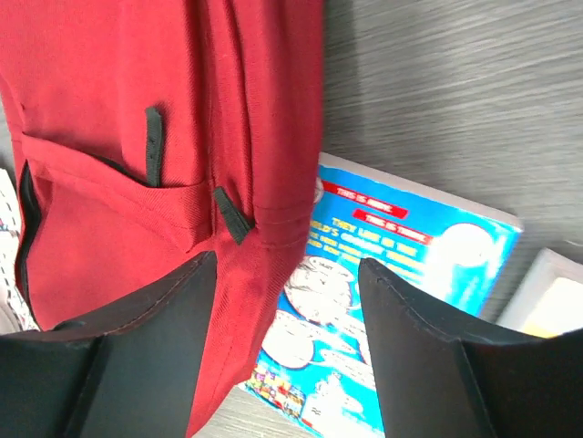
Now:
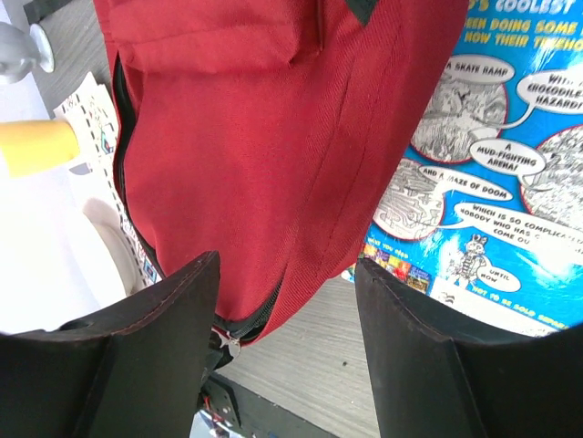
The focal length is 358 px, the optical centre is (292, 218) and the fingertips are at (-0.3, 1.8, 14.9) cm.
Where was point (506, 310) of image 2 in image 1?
[354, 423]
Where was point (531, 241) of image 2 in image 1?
[368, 381]
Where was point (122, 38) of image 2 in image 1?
[34, 158]
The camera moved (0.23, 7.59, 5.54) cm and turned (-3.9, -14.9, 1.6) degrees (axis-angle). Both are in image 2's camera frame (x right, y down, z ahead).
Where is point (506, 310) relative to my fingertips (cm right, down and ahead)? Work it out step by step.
Match in image 1: (354, 423)
Lens distortion: small
With the camera's turn undone = (354, 423) rotated by (3.9, 14.9, -1.6) degrees = (458, 404)
Shift in y = 404 - 310 = 94 px
Pixels from centre = 404 - 218 = 186 px
Depth = (focal length * move down - pixels from centre * move ahead) / shift = (358 * 7.59 - 186 * 5.54) / 94 = (2717.22 - 1030.44) / 94 = 1686.78 / 94 = 17.9 cm
Right of the camera ~ 10.8 cm
Down from the camera ~ 4.7 cm
Offset = (right, down, depth) - fingertips = (10.8, 4.7, 17.9) - (-0.3, 1.8, 14.9) = (11.1, 2.9, 3.0) cm
Between the fingers? no
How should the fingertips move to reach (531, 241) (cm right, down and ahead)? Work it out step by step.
Match in image 1: (368, 381)
Lens distortion: small
With the camera's turn undone = (368, 381) rotated by (3.9, 14.9, -1.6) degrees = (474, 363)
Shift in y = 363 - 241 = 122 px
Pixels from centre = 363 - 218 = 145 px
Depth = (focal length * move down - pixels from centre * move ahead) / shift = (358 * 7.59 - 145 * 5.54) / 122 = (2717.22 - 803.3) / 122 = 1913.92 / 122 = 15.7 cm
Right of the camera = (x - centre x) * depth / focal length = (531 - 292) * 15.7 / 358 = 10.5 cm
Down from the camera = (y - centre y) * depth / focal length = (241 - 218) * 15.7 / 358 = 1.0 cm
Offset = (right, down, depth) - fingertips = (10.5, 1.0, 15.7) - (-0.3, 1.8, 14.9) = (10.8, -0.8, 0.8) cm
Between the fingers? no
